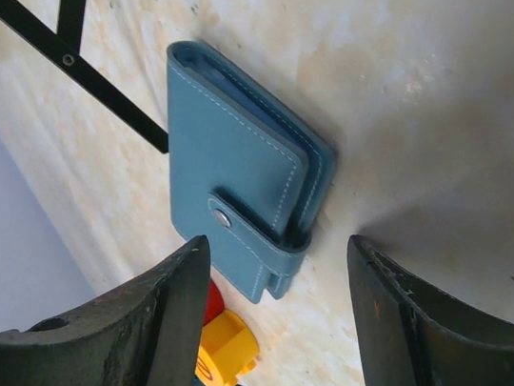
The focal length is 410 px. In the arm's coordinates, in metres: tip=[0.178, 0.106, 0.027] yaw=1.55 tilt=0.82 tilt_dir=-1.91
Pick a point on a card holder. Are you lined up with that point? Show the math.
Card holder: pixel (252, 162)
Going straight down, the gripper lands at: (296, 229)
Error right in the image ≈ -0.016 m
Error up in the image ≈ 0.024 m
Image right, in the arm's axes = (cos(yaw), sin(yaw)) = (cos(1.55), sin(1.55)) = (0.021, 1.000)
Image up, in the arm's axes = (-sin(yaw), cos(yaw)) = (-1.000, 0.021)
Move = error right · image right + error up · image up = -0.016 · (0.021, 1.000) + 0.024 · (-1.000, 0.021) = (-0.024, -0.015) m
Goal = tip + move = (0.178, 0.106) + (-0.024, -0.015) = (0.154, 0.091) m
Distance to move = √((-0.024)² + (-0.015)²) = 0.028 m
Lined up (within 0.02 m)? 0.028 ≥ 0.02, so no
